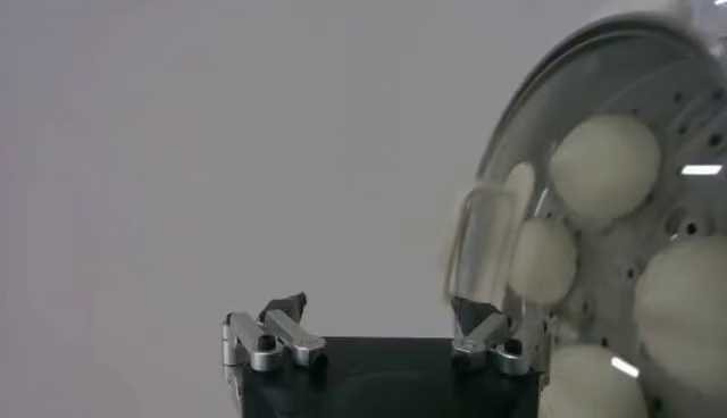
Not the pixel distance, the real one: how far is pixel (150, 148) from pixel (400, 174)? Use millimetres. Roughly is fine.
351 mm
which of pixel (38, 351) and pixel (618, 392) does the camera see from farther away
pixel (38, 351)
Where along the depth axis is pixel (400, 174), counting from the camera? Use millimetres. Roughly is fine.
536 mm
